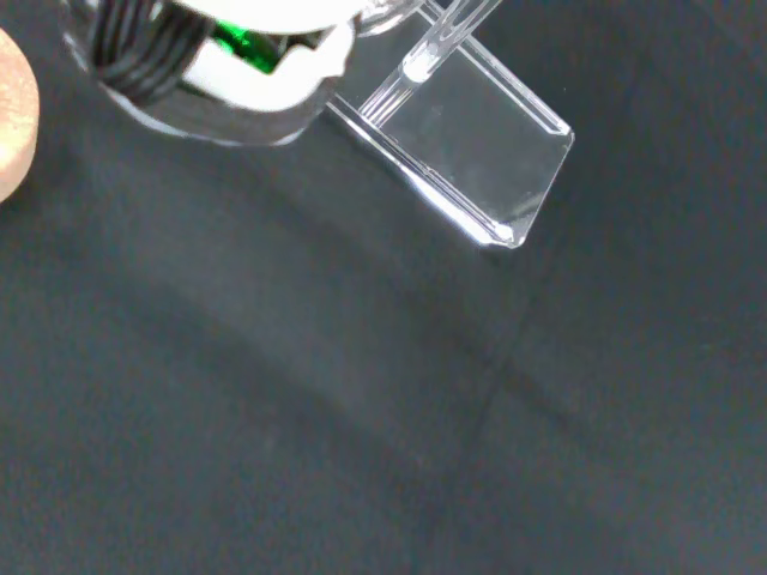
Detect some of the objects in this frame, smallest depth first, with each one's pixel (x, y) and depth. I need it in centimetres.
1. beige round object: [19, 96], 26.1 cm
2. clear acrylic stand: [467, 135], 39.2 cm

